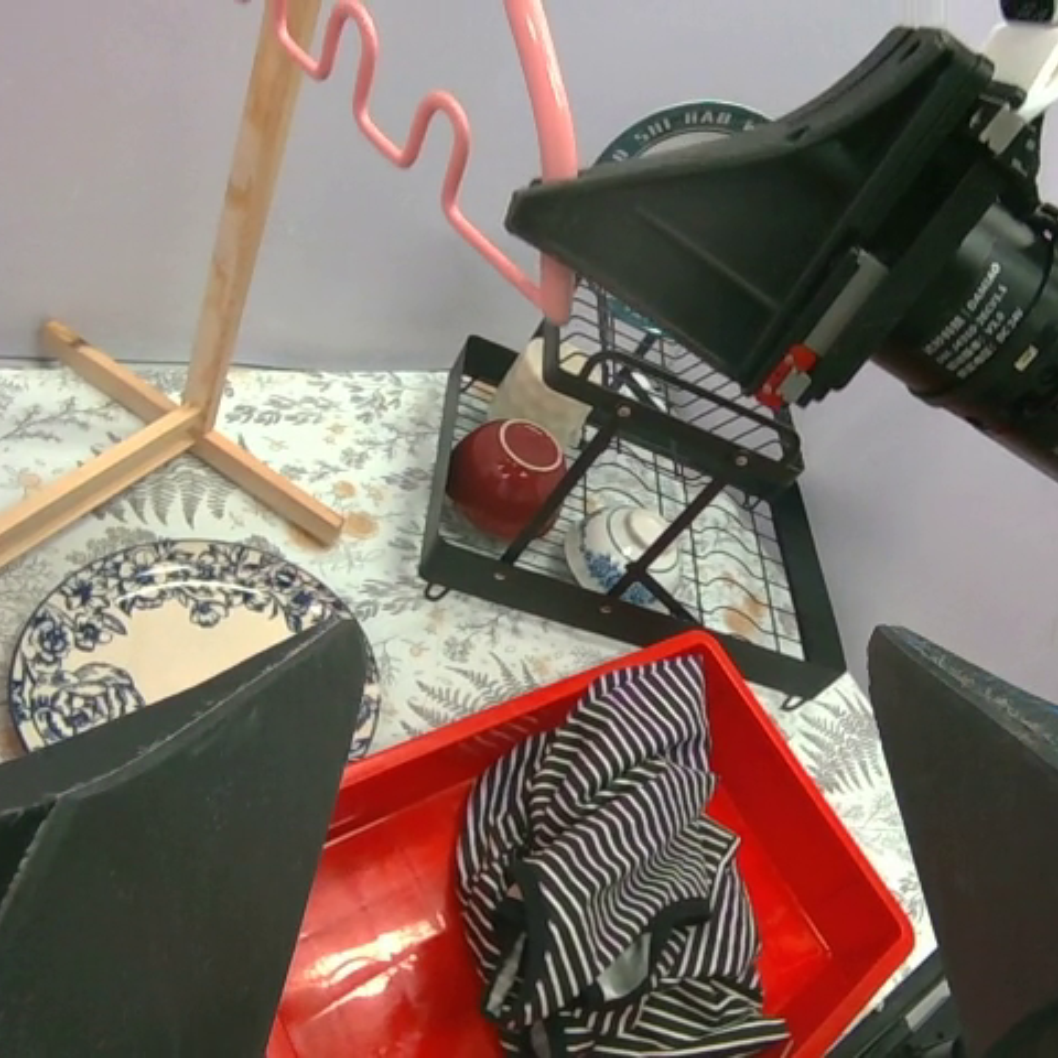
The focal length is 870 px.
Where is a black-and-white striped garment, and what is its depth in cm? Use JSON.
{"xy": [611, 926], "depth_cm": 50.4}
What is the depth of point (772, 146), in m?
0.222
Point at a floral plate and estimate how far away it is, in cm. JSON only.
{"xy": [146, 622], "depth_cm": 56.4}
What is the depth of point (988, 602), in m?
0.859
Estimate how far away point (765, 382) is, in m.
0.243
